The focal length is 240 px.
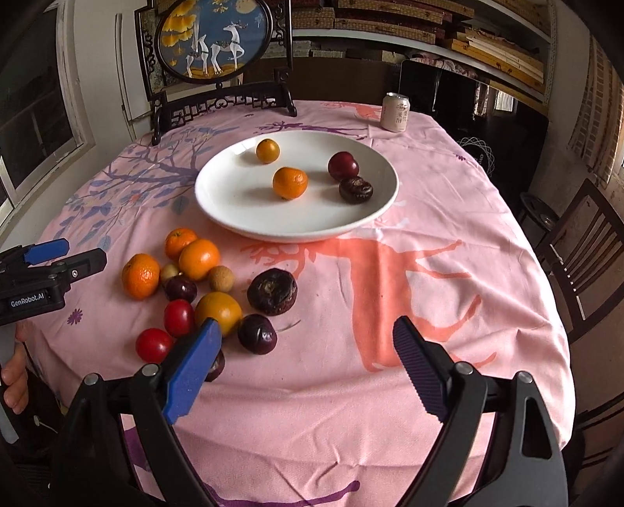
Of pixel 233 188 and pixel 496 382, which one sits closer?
pixel 496 382

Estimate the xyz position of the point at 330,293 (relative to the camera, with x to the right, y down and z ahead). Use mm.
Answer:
(16, 34, 205)

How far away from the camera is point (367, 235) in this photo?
0.251 m

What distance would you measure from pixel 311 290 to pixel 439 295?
0.389 ft

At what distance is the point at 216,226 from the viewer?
0.259m

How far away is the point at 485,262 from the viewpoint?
0.221 metres

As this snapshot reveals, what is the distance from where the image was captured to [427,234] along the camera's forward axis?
0.251 meters

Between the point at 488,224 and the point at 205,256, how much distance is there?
33.9cm

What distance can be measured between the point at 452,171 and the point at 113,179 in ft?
2.227

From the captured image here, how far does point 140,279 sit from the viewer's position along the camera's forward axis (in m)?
0.176

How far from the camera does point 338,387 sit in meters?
0.145

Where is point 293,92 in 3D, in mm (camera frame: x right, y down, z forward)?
(-94, -861, 1077)

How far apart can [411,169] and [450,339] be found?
284mm

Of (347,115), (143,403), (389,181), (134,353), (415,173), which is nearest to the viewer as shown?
(143,403)

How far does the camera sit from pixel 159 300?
0.630 ft

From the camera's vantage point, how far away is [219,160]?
31.2 centimetres

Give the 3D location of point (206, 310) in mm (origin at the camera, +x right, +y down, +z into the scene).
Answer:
(-76, 42, 159)

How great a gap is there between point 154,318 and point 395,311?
0.214 metres

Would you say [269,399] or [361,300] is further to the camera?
[361,300]

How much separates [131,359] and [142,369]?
135 millimetres

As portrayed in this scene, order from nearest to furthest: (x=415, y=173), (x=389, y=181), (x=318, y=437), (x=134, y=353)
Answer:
(x=318, y=437) < (x=134, y=353) < (x=389, y=181) < (x=415, y=173)

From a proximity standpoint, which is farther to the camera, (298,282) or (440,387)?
(298,282)

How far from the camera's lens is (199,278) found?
0.196 m
